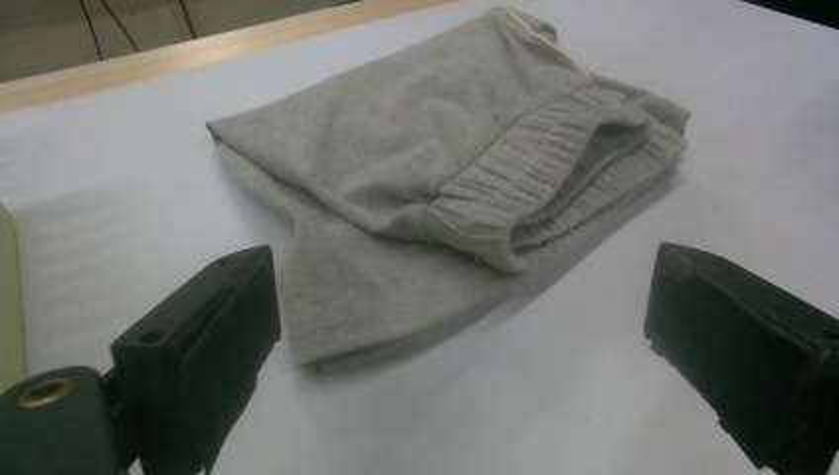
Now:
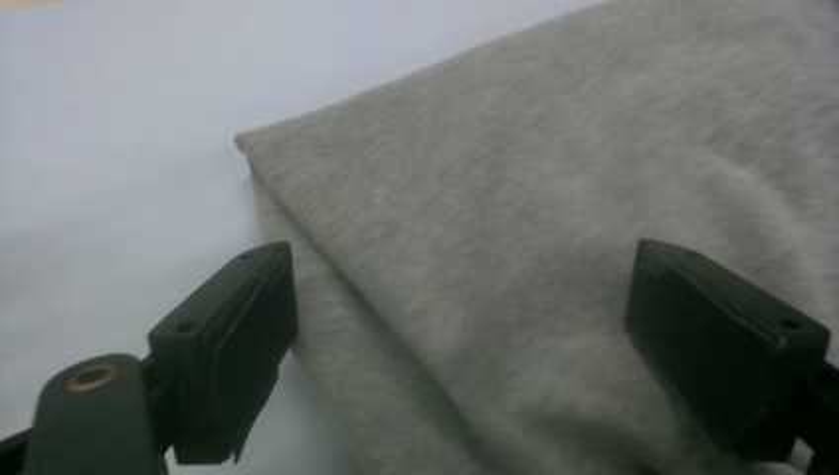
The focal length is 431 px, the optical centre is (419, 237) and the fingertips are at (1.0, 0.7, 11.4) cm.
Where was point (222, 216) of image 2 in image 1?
[201, 170]
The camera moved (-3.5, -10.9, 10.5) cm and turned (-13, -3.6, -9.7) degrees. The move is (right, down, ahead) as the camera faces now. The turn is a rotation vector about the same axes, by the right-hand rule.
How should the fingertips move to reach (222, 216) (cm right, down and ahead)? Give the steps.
Match in image 1: (201, 170)
Lens distortion: small
Without the rotation = (201, 170) rotated by (13, 3.6, 9.7) degrees = (243, 32)
Shift in y = 32 − 216 = -184 px
Pixels from centre = 32 − 237 = -205 px
Depth = (focal length × move down − pixels from centre × move ahead) / shift = (431 × (-10.9) − (-205) × 10.5) / (-184) = (-4697.9 − (-2152.5)) / (-184) = -2545.4 / (-184) = 13.8 cm
Right of the camera = (x − centre x) × depth / focal length = (222 − 419) × 13.8 / 431 = -6.3 cm
Down from the camera = (y − centre y) × depth / focal length = (216 − 237) × 13.8 / 431 = -0.7 cm
From the fingertips = (right, down, depth) − fingertips = (-6.3, -0.7, 13.8) − (1.0, 0.7, 11.4) = (-7.3, -1.4, 2.4) cm
Between the fingers? no
